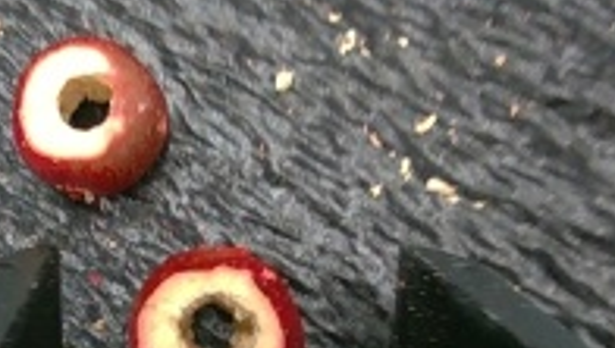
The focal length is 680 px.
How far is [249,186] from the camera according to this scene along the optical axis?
13.6cm

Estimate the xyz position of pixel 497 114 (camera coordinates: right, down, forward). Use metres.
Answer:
(0.034, -0.011, 0.137)

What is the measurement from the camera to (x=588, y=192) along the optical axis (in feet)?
0.436

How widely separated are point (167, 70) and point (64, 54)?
0.023 m

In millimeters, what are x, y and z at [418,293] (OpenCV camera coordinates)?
(15, 16, 96)

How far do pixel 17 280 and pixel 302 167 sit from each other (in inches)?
2.66

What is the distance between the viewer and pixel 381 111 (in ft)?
0.454

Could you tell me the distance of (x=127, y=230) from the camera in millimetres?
133

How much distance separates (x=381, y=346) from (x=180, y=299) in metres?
0.041

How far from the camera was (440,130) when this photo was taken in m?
0.137

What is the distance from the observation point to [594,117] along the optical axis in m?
0.135

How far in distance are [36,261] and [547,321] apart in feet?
0.204

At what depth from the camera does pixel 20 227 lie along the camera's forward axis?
0.131 m

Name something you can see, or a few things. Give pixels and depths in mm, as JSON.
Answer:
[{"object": "cored hawthorn", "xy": [214, 333], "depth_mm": 116}]

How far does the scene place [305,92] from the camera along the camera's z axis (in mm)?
139
